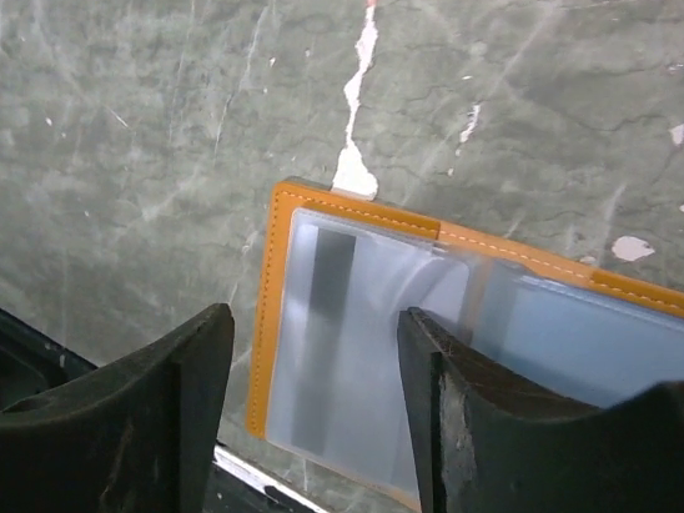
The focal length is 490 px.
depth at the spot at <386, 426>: 0.173 m
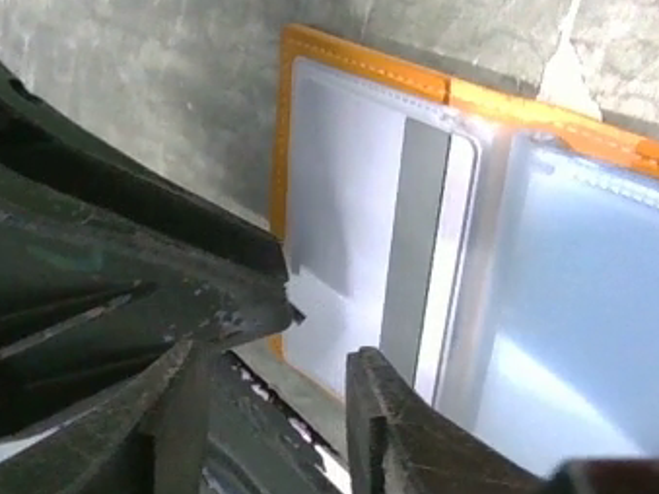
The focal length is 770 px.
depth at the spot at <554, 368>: 0.168 m
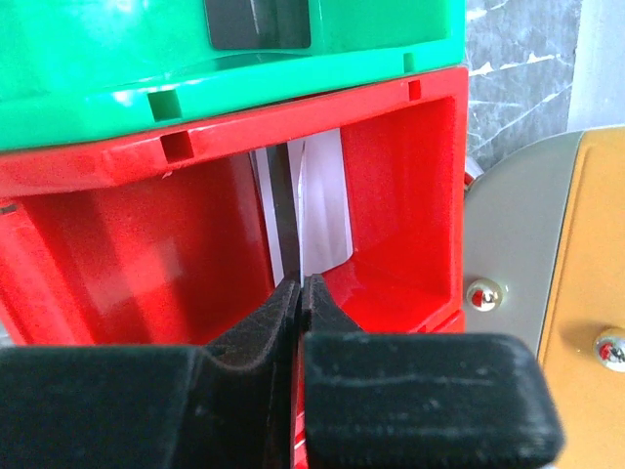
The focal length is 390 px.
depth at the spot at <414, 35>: 0.155 m
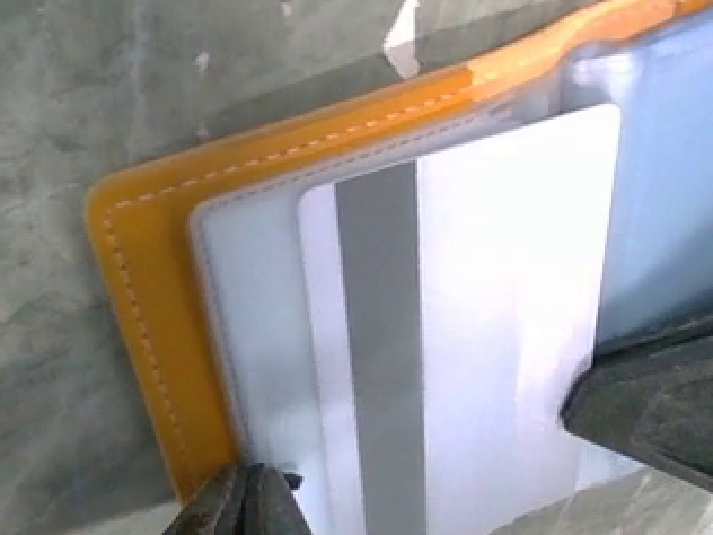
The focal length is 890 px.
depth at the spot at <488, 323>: 0.152 m
